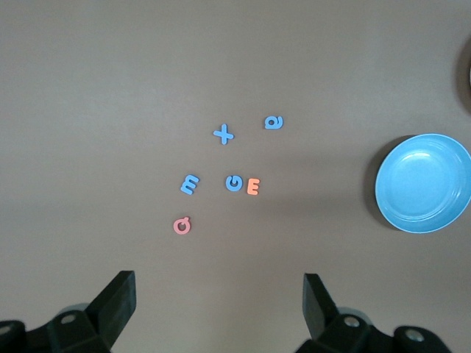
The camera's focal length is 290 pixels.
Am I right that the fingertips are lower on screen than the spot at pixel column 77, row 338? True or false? False
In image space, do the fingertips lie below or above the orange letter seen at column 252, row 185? Below
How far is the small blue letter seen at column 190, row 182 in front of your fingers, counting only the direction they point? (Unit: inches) 15.8 inches
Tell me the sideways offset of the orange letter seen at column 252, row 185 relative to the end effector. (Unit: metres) Right: 0.039 metres
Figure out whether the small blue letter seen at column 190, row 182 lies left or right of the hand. Left
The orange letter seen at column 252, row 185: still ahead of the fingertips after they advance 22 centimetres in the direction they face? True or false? True
